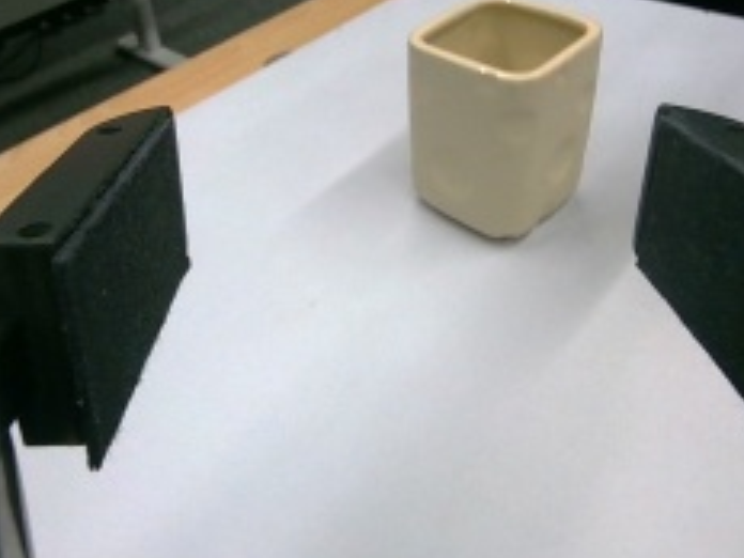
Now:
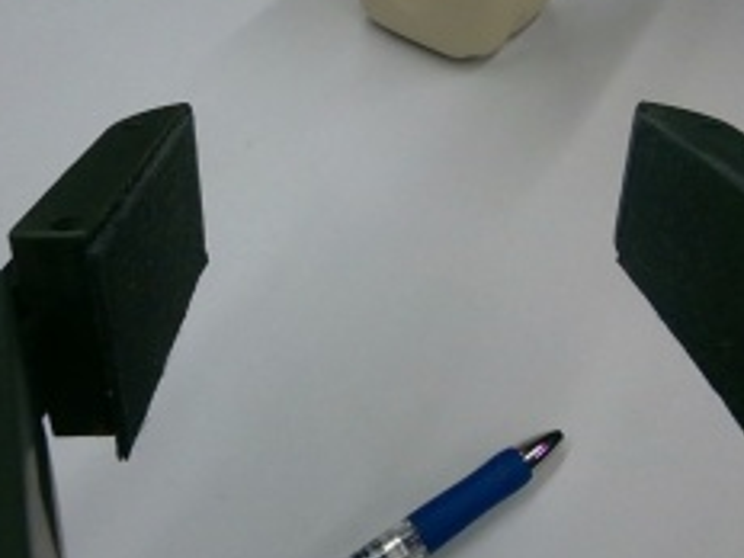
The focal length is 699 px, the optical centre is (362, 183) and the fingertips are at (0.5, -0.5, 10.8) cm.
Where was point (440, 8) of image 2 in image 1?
[480, 196]
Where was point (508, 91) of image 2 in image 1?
[538, 267]
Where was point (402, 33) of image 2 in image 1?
[447, 213]
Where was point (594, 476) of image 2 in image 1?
out of view
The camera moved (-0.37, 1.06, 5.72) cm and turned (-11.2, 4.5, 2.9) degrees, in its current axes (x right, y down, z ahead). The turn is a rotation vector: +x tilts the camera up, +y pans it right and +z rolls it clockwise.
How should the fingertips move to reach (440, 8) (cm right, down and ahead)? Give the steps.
Same point in image 1: (480, 196)
Lens distortion: small
Corrected for the turn = (480, 196) rotated by (11.2, -4.5, -2.9) degrees = (422, 54)
Parallax in y = 54 − 8 = 46 px
Pixels from centre = 54 − 183 = -129 px
Depth = (focal length × move down − pixels from centre × move ahead) ÷ parallax = (699 × 1.06 − (-129) × 5.72) ÷ 46 = (740.94 − (-737.88)) ÷ 46 = 1478.82 ÷ 46 = 32.1 cm
Right of the camera = (x − centre x) × depth ÷ focal length = (440 − 362) × 32.1 ÷ 699 = 3.6 cm
Down from the camera = (y − centre y) × depth ÷ focal length = (8 − 183) × 32.1 ÷ 699 = -8.0 cm
From the fingertips = (right, down, depth) − fingertips = (3.6, -8.0, 32.1) − (0.5, -0.5, 10.8) = (3.1, -7.5, 21.3) cm
Is that point where the fingertips would close? no
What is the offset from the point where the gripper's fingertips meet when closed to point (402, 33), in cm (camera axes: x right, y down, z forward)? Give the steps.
Same point in image 1: (447, 213)
Lens distortion: small
Corrected for the turn = (447, 213) rotated by (11.2, -4.5, -2.9) degrees = (390, 73)
Parallax in y = 73 − 33 = 40 px
Pixels from centre = 73 − 183 = -110 px
Depth = (focal length × move down − pixels from centre × move ahead) ÷ parallax = (699 × 1.06 − (-110) × 5.72) ÷ 40 = (740.94 − (-629.2)) ÷ 40 = 1370.14 ÷ 40 = 34.3 cm
Right of the camera = (x − centre x) × depth ÷ focal length = (402 − 362) × 34.3 ÷ 699 = 2.0 cm
Down from the camera = (y − centre y) × depth ÷ focal length = (33 − 183) × 34.3 ÷ 699 = -7.4 cm
From the fingertips = (right, down, depth) − fingertips = (2.0, -7.4, 34.3) − (0.5, -0.5, 10.8) = (1.5, -6.9, 23.5) cm
Is that point where the fingertips would close? no
